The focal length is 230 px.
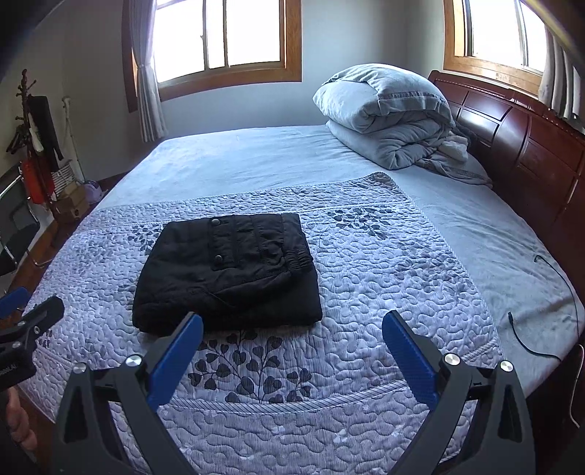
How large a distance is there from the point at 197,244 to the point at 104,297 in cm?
30.3

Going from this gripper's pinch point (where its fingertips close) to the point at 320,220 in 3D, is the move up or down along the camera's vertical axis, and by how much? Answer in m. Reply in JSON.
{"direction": "up", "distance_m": 0.113}

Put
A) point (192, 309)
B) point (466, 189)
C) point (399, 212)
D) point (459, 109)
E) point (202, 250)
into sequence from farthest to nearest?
point (459, 109) > point (466, 189) > point (399, 212) > point (202, 250) > point (192, 309)

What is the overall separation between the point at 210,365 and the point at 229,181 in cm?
72.0

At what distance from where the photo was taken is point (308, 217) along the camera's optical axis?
63.8 cm

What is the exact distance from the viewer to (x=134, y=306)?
31.8cm

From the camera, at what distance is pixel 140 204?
29.24 inches

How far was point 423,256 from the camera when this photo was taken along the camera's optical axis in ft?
1.569

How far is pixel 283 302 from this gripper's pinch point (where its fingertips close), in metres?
0.232

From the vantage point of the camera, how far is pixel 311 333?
36.5 cm

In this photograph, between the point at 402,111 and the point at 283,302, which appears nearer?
the point at 283,302

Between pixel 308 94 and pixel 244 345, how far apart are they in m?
2.221

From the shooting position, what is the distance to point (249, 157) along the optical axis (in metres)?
1.042

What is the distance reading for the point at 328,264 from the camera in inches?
18.95

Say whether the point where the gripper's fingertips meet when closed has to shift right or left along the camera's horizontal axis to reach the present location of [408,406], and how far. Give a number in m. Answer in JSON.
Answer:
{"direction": "right", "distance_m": 0.186}

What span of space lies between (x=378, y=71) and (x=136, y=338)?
1.365m

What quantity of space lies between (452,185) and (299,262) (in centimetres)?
86.7

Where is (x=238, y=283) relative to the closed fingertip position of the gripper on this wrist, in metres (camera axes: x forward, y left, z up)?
(0.220, 0.087, -0.020)

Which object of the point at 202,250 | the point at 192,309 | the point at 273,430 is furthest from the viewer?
the point at 202,250

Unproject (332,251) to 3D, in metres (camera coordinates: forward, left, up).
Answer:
(0.517, -0.093, -0.008)

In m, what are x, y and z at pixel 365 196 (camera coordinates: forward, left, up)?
(0.709, -0.245, 0.174)

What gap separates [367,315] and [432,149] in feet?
3.331

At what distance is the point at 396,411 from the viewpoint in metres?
0.254

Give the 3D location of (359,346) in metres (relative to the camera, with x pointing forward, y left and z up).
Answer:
(0.336, -0.113, -0.163)

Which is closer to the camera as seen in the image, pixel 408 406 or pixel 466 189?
pixel 408 406

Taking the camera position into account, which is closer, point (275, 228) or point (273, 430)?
point (273, 430)

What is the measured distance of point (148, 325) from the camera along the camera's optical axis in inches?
12.29
